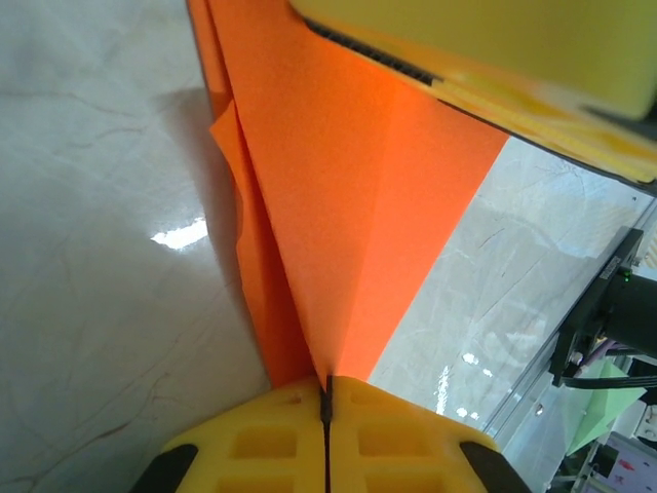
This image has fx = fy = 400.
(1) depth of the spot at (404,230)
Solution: 9.8cm
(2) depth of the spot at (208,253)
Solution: 6.1cm
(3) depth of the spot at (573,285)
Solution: 28.2cm
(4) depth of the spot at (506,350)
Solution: 20.8cm
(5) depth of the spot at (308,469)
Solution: 5.7cm
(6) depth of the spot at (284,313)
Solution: 7.6cm
